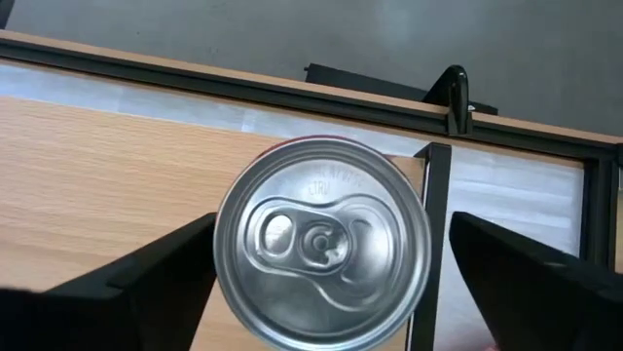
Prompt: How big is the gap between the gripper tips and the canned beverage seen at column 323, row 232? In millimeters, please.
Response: 19 millimeters

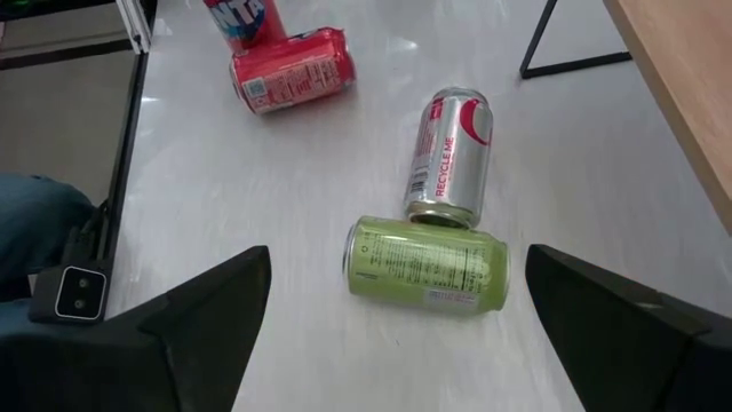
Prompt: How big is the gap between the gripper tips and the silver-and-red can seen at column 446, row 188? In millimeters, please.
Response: 193 millimeters

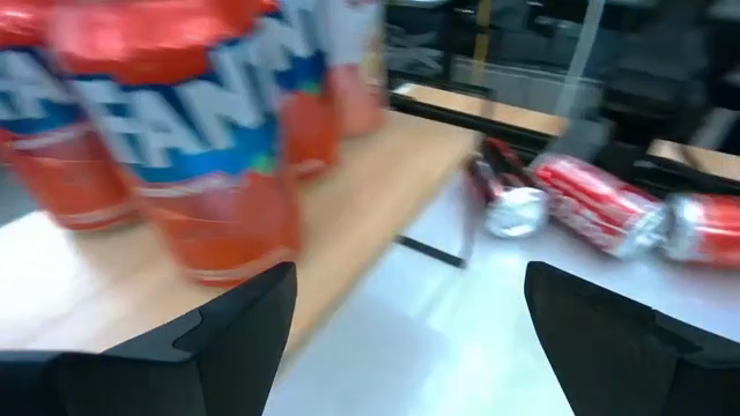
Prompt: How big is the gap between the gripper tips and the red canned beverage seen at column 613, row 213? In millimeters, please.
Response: 316 millimeters

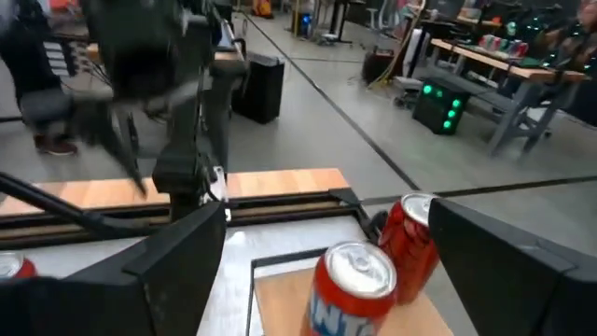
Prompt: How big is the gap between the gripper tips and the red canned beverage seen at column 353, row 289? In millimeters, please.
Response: 132 millimeters

